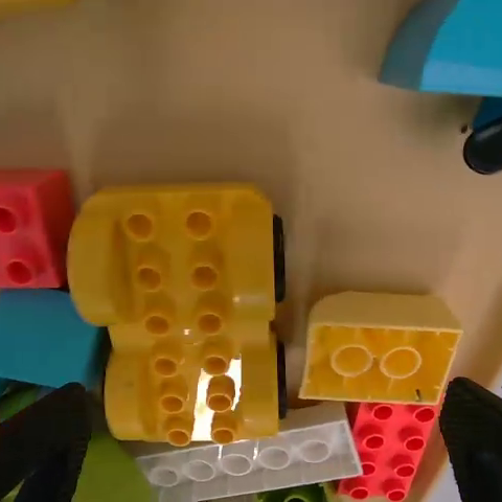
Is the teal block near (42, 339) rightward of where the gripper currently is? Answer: no
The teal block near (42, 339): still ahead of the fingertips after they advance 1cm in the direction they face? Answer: yes
